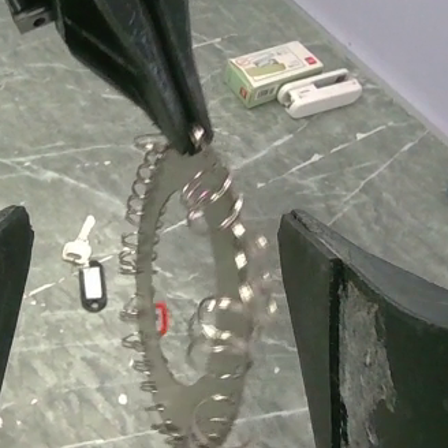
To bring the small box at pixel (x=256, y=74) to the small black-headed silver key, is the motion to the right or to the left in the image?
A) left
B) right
A
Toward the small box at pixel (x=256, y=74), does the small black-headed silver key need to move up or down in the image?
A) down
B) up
B
